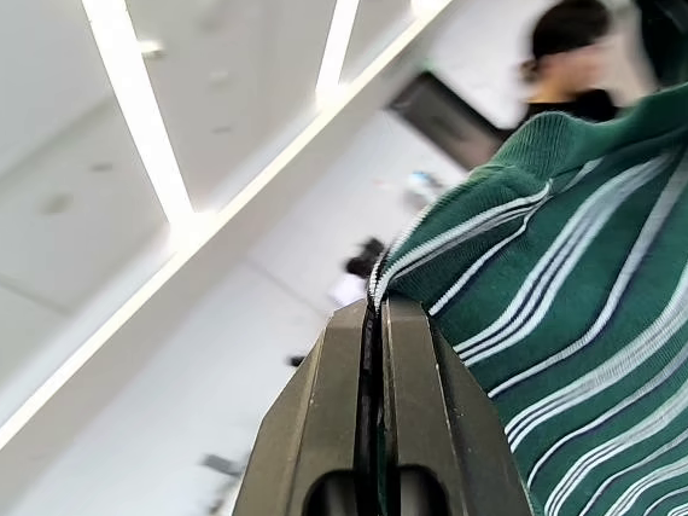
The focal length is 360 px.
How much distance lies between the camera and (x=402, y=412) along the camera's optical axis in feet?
0.190

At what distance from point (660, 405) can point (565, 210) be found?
7.7 centimetres

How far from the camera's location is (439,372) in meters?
0.065

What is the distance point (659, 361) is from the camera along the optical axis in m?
0.111

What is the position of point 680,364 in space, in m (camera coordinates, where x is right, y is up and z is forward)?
(0.109, -0.034, 0.112)

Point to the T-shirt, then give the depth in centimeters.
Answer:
(584, 259), 10.7 centimeters

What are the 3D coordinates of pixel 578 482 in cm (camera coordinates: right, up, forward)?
(8.1, -7.8, 11.7)

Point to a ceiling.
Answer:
(53, 126)

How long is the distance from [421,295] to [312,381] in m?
0.041

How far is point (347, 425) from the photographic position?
0.058 m

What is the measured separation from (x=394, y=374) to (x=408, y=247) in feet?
0.129

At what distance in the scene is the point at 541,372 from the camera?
10.7 centimetres

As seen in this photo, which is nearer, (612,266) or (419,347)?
(419,347)

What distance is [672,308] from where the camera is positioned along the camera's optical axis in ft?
0.355

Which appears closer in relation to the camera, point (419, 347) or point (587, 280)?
point (419, 347)

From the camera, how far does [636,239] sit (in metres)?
0.109

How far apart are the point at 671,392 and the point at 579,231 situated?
67mm

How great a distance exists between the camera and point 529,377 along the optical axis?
4.20 inches

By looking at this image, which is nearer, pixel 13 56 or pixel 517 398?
pixel 517 398
